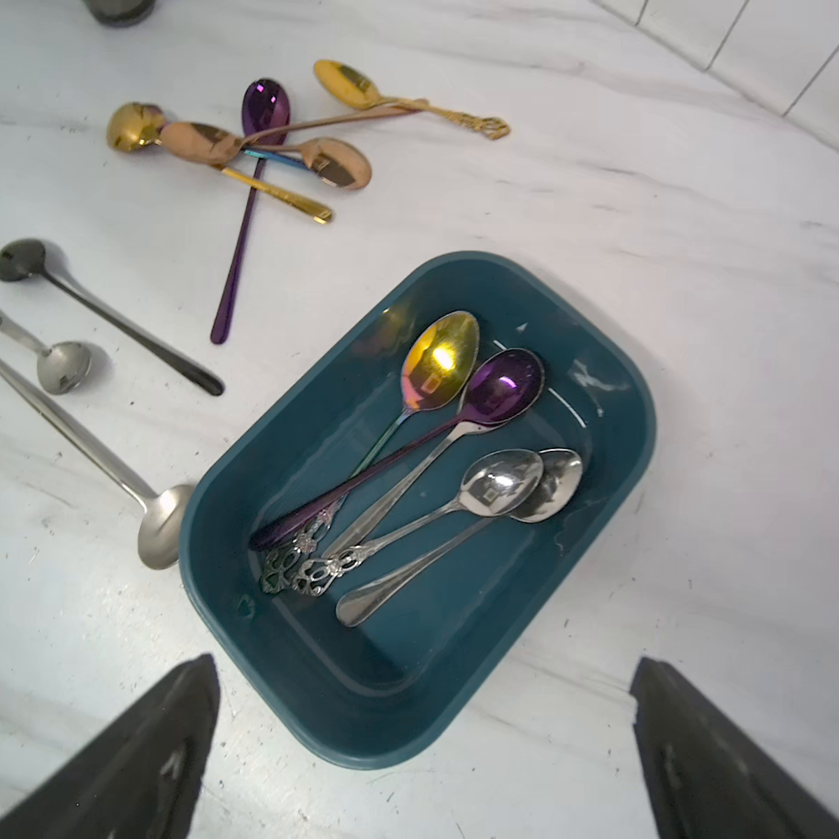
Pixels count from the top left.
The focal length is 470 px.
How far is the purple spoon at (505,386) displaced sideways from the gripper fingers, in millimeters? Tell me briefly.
50 mm to the right to line up with the purple spoon at (505,386).

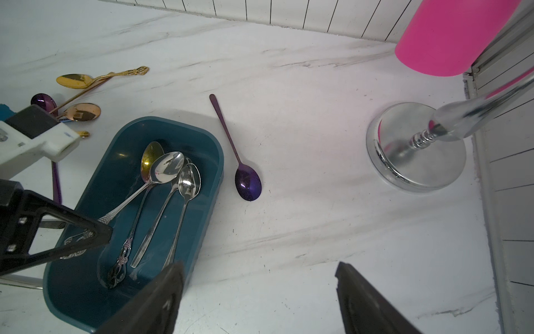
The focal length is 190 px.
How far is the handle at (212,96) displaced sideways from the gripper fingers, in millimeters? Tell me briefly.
94 mm to the left to line up with the handle at (212,96).

